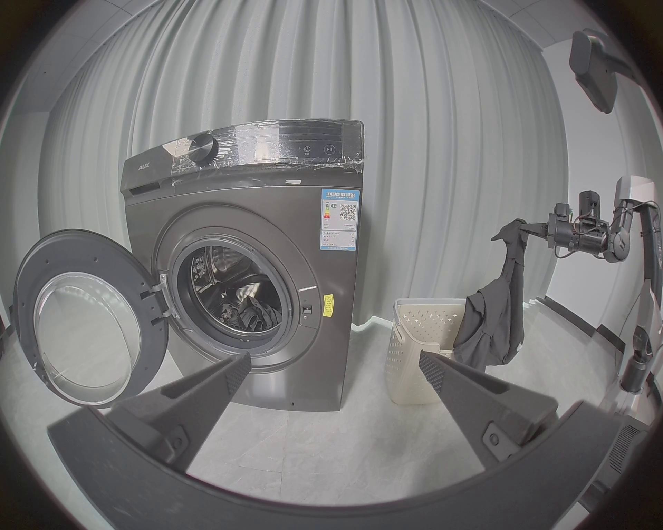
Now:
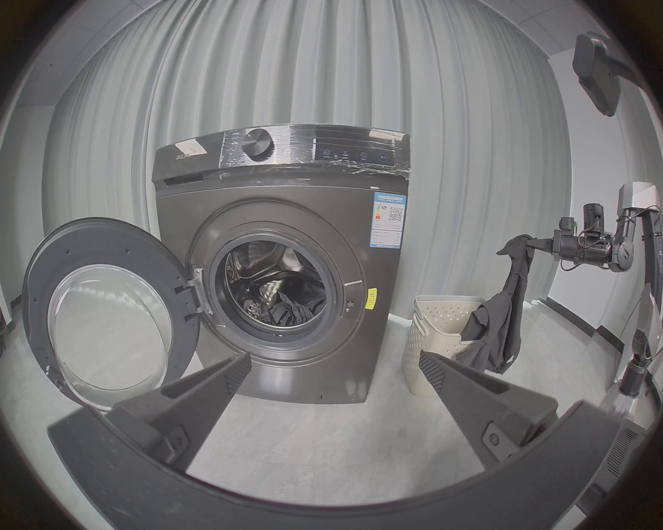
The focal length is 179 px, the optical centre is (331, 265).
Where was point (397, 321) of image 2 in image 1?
[384, 324]
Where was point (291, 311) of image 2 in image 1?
[261, 316]
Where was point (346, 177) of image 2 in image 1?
[291, 176]
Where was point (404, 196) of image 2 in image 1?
[357, 192]
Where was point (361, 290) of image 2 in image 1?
[316, 297]
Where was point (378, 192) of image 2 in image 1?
[326, 188]
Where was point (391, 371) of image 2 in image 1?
[372, 377]
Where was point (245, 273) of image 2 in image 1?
[221, 277]
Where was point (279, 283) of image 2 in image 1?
[256, 286]
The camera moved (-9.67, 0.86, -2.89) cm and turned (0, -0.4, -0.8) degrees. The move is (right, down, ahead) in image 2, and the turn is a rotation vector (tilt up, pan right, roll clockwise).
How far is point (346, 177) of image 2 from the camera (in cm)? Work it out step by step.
In image 1: (291, 176)
Lens distortion: too large to triangulate
Estimated depth ≈ 31.8 cm
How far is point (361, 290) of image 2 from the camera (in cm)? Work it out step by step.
In image 1: (316, 297)
Lens distortion: small
Without the rotation = (316, 297) rotated by (0, 0.4, 0.8) degrees = (317, 297)
Disparity in x = 317 - 361 = -44 px
Pixels from centre = 317 - 331 = -14 px
Depth = (focal length · move right - pixels from centre · move ahead) / disparity = (179 · (-9.67) - (-14) · (-2.89)) / (-44) = (-1730.93 - 40.46) / (-44) = -1771.39 / (-44) = 40.3 cm
